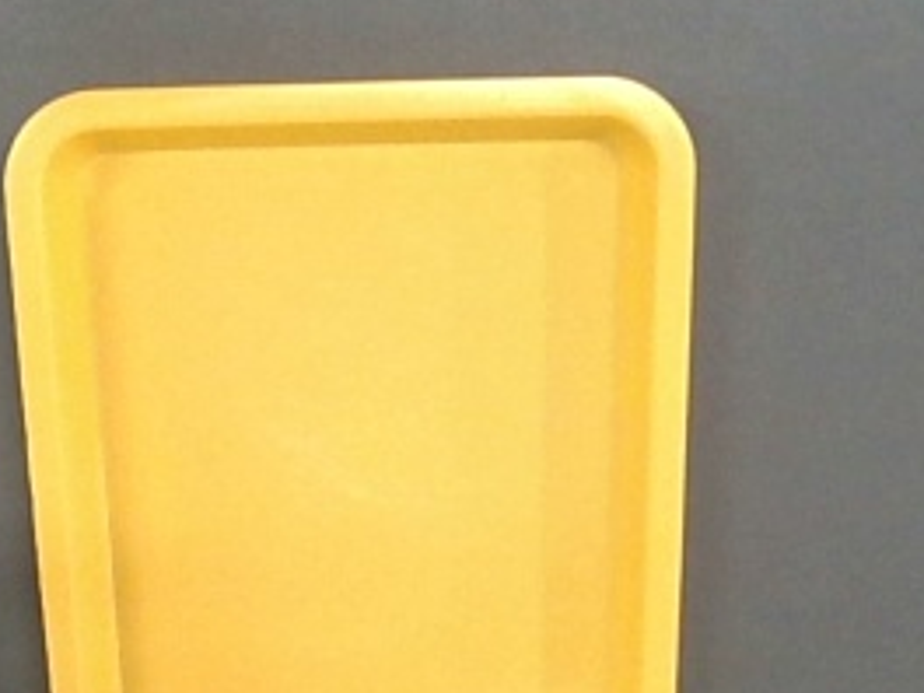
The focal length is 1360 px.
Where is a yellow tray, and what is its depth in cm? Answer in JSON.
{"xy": [358, 334], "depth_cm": 56.1}
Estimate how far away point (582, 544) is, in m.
0.585
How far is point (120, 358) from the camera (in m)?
0.564
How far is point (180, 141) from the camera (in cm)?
53.3
